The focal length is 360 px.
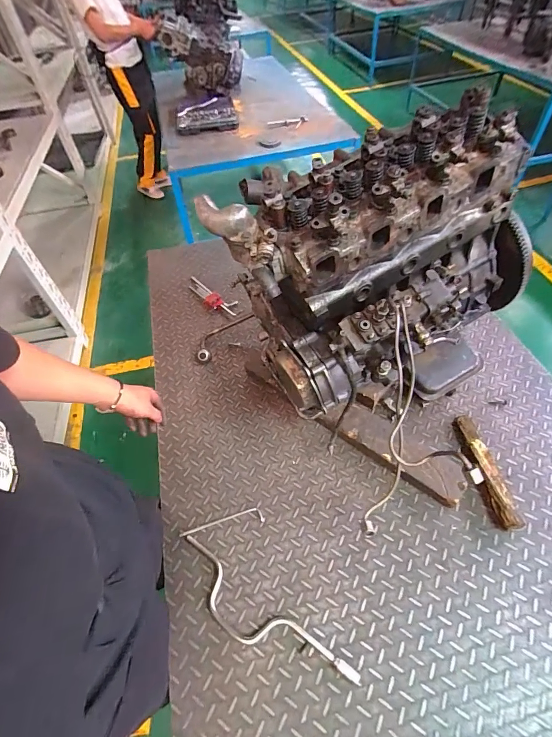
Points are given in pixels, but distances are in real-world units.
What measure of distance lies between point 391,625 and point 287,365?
0.52 m

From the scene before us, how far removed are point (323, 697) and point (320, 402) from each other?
1.643ft

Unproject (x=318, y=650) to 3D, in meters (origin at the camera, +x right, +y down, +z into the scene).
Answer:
(0.076, 0.508, 0.648)

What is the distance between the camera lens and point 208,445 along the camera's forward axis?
2.997 feet

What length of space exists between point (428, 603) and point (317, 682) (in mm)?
247

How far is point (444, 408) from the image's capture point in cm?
94.0

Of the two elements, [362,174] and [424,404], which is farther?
[424,404]

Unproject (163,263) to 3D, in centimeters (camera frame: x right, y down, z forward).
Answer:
(-43.5, -40.5, 138.3)

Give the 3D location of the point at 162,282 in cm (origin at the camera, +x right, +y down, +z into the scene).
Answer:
(-41.5, -31.5, 131.4)

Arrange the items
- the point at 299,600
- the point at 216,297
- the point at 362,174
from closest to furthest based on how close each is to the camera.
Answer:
the point at 362,174 → the point at 299,600 → the point at 216,297

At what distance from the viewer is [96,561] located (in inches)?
14.63

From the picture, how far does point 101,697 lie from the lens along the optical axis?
1.236ft

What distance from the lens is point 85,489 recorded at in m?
0.45

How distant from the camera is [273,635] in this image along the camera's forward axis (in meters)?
0.67

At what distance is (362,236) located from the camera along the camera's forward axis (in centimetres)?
58.9

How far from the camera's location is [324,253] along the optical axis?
1.855 feet

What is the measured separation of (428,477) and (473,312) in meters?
0.42

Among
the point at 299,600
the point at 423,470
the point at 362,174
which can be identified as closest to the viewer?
the point at 362,174

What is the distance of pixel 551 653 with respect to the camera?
2.069ft

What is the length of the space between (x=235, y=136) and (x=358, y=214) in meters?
1.97

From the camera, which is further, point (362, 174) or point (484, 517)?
point (484, 517)

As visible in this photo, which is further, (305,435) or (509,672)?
(305,435)

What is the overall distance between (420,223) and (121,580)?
26.77 inches
